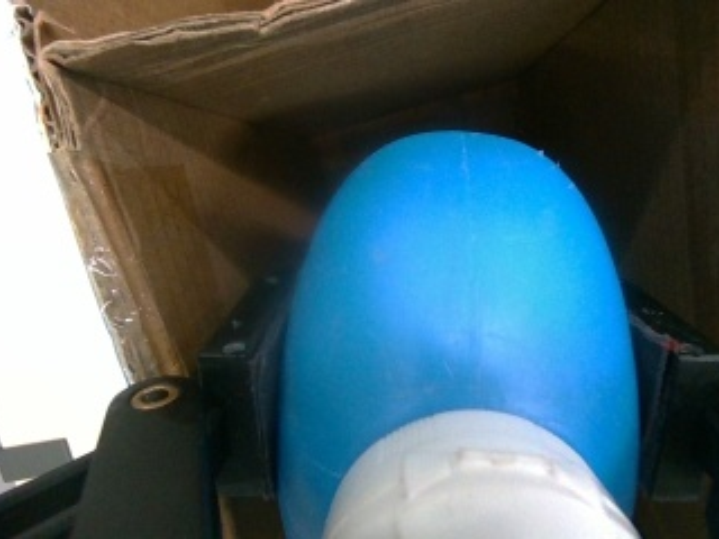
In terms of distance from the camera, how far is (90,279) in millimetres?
72

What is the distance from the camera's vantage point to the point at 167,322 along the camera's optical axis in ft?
0.262

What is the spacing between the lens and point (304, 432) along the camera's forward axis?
74 mm

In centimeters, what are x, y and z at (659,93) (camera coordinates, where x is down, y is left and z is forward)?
(-3.5, -5.9, 9.2)

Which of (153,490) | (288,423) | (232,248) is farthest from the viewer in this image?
(232,248)

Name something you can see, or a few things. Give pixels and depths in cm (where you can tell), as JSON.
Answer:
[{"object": "white cap", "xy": [477, 481]}, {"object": "cardboard box", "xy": [138, 225], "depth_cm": 7.8}, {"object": "blue bottle", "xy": [459, 326], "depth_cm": 6.8}]

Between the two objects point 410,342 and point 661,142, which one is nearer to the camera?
point 410,342

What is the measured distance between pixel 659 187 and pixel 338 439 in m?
0.084

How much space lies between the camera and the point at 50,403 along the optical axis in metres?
0.293

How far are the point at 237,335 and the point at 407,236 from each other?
0.030m

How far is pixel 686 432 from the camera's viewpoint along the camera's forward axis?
7.0cm

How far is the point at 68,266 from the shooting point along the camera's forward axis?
270mm

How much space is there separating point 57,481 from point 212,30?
2.52 inches

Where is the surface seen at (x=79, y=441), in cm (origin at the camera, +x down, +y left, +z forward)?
(10.1, 16.4, 29.5)

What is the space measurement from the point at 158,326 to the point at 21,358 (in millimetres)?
270

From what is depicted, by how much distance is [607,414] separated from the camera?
70 millimetres

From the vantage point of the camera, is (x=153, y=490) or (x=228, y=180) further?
(x=228, y=180)

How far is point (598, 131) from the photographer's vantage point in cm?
12.5
